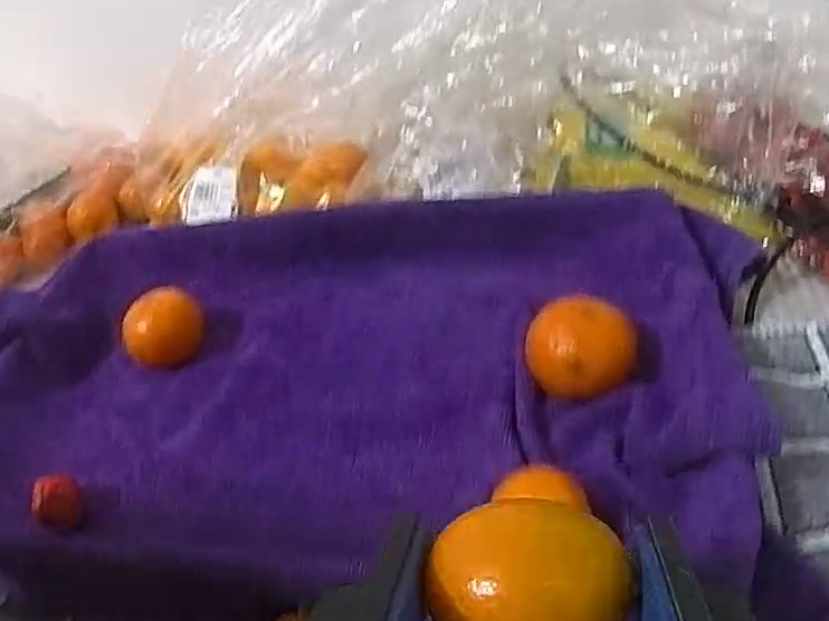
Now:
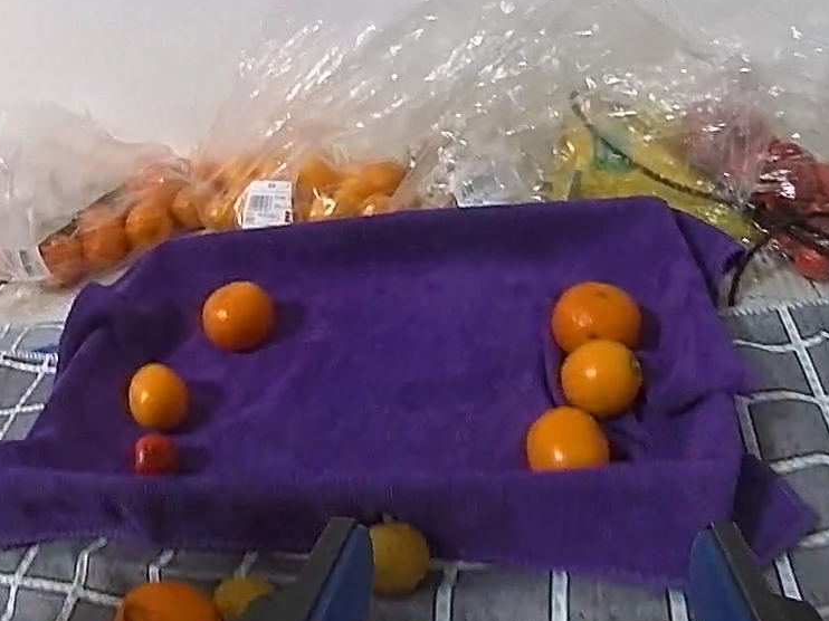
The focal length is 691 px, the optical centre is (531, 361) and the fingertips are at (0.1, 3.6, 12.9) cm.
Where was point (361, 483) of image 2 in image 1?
[290, 541]
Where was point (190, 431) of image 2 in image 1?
[103, 467]
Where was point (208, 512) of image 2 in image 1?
[114, 569]
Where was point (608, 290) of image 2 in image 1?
[596, 308]
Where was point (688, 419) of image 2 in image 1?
[694, 475]
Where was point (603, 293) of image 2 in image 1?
[591, 311]
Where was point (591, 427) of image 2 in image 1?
[571, 485]
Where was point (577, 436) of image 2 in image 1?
[552, 495]
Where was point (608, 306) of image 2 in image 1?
[595, 328]
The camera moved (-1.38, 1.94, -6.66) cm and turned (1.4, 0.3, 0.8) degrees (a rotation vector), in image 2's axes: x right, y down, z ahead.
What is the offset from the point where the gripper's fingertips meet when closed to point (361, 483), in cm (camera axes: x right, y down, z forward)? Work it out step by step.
Same point in image 1: (290, 541)
Lens distortion: too large to triangulate
Estimated depth ≈ 24.7 cm
Right of the camera ≈ -6.3 cm
Down from the camera ≈ 4.5 cm
From the fingertips = (right, down, depth) - fingertips = (-6.3, 4.5, 24.7) - (0.1, 3.6, 12.9) = (-6.4, 0.9, 11.8) cm
Between the fingers? no
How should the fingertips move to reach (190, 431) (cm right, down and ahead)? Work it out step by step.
Same point in image 1: (103, 467)
Lens distortion: too large to triangulate
Estimated depth ≈ 31.8 cm
Right of the camera ≈ -17.3 cm
Down from the camera ≈ 3.6 cm
From the fingertips = (right, down, depth) - fingertips = (-17.3, 3.6, 31.8) - (0.1, 3.6, 12.9) = (-17.4, 0.0, 18.9) cm
Between the fingers? no
